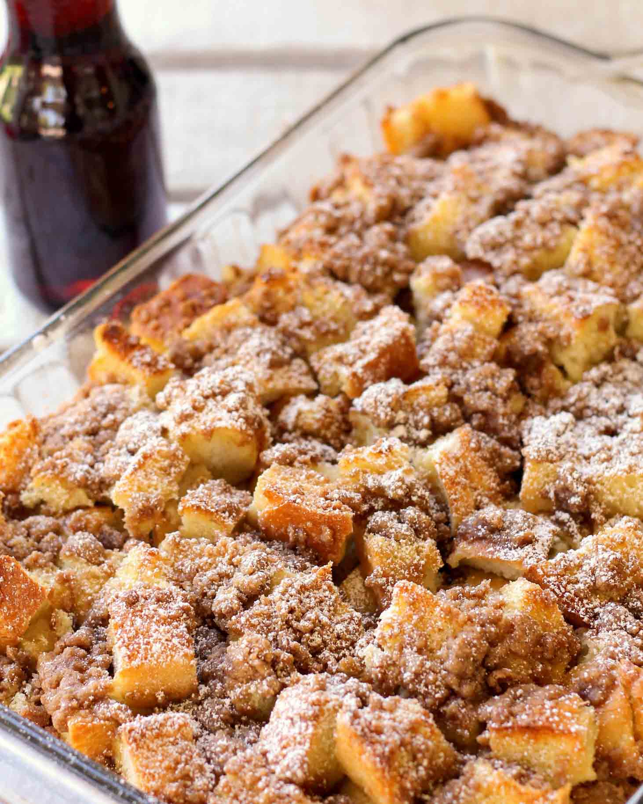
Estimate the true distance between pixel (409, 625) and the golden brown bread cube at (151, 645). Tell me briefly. Roughly 7.2 cm.
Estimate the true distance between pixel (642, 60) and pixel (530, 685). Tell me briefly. Roughly 32.8 cm.
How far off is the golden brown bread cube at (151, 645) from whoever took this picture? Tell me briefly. Estimated at 49.2 cm.
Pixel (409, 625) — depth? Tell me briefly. 49.3 cm, roughly.
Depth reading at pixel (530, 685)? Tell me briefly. Its depth is about 48.7 cm.
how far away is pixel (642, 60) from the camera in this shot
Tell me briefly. The depth is 72.0 cm.
